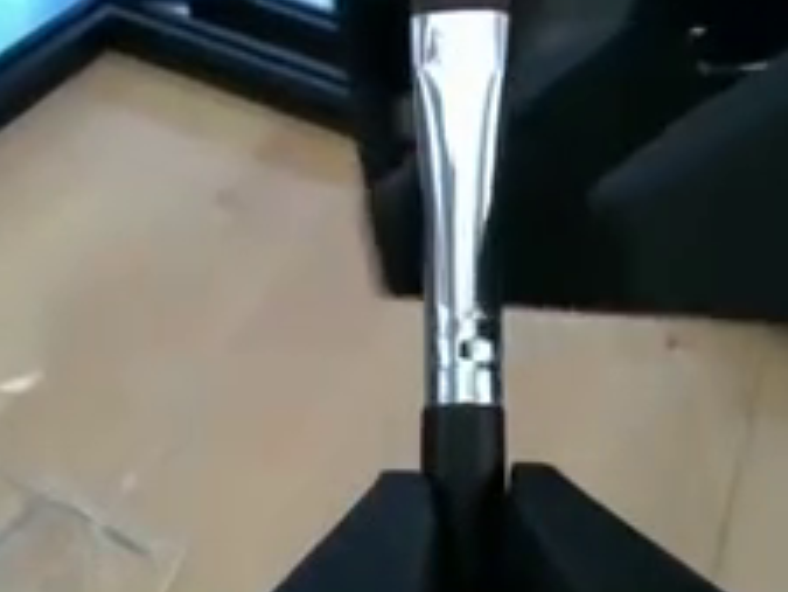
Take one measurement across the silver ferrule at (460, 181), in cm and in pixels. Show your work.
True span: about 4.1 cm
Opposite edges: (460, 12), (460, 401)
Apparent span = 401 - 12 = 389 px
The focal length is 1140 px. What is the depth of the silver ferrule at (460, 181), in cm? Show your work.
Depth = focal length * true span / apparent span = 1140 * 4.1 / 389 = 12.0 cm
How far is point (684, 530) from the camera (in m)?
0.38
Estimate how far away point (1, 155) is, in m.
0.48
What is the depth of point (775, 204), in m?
0.11
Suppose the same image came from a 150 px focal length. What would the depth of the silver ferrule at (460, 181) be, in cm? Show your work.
Depth = focal length * true span / apparent span = 150 * 4.1 / 389 = 1.6 cm
